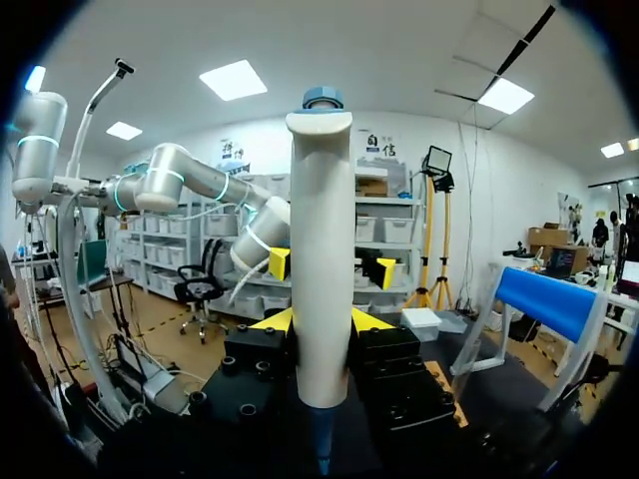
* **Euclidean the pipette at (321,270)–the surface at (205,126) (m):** 3.65
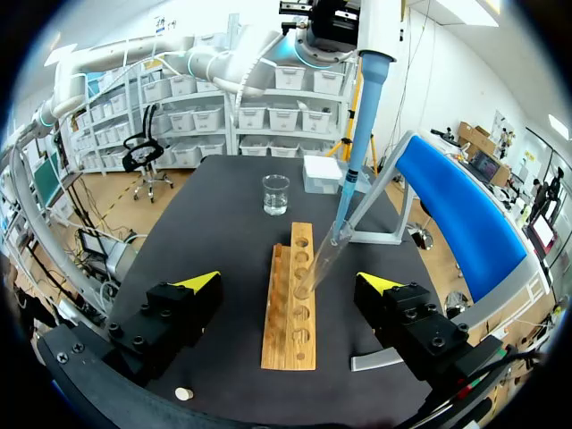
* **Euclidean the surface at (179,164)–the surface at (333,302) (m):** 2.26
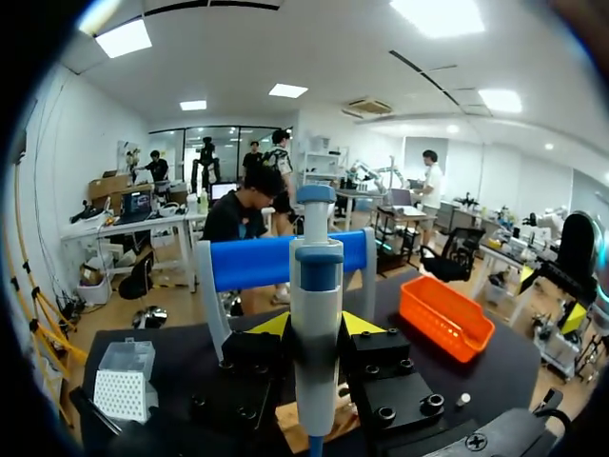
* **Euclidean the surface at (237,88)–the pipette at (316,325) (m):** 3.99
